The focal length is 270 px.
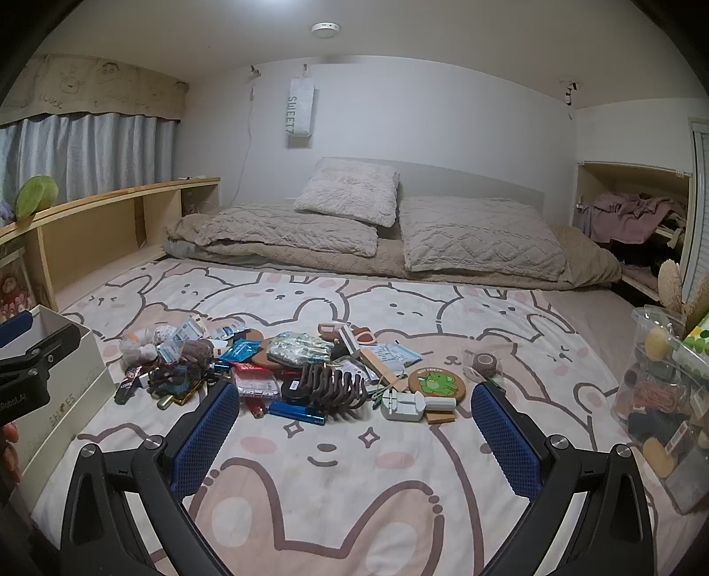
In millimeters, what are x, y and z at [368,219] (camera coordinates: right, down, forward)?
(42, -317, 992)

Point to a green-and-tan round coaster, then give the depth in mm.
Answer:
[437, 382], 421 mm

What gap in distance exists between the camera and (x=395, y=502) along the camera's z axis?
23.5 cm

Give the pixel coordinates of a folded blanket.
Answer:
(399, 239)

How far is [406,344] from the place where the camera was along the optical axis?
1.759 ft

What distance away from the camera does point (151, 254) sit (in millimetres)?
846

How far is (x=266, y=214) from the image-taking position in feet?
3.069

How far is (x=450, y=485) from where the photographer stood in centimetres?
25.1

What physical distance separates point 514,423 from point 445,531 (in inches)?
9.02

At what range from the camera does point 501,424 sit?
0.080 m

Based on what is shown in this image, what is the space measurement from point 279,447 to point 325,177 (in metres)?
0.990

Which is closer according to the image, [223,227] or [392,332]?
[392,332]

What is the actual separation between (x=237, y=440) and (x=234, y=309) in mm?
399

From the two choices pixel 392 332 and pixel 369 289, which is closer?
pixel 392 332

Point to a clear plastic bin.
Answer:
[665, 398]

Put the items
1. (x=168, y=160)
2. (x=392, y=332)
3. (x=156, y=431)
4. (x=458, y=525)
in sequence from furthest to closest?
(x=168, y=160)
(x=392, y=332)
(x=156, y=431)
(x=458, y=525)

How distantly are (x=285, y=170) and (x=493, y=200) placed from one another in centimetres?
98.3

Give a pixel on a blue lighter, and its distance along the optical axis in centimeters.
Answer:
(297, 413), 34.8 centimeters

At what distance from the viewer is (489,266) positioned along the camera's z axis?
33.97 inches

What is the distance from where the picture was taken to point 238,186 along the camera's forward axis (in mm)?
1225

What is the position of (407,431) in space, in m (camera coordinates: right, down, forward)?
(0.067, 0.170, 0.335)
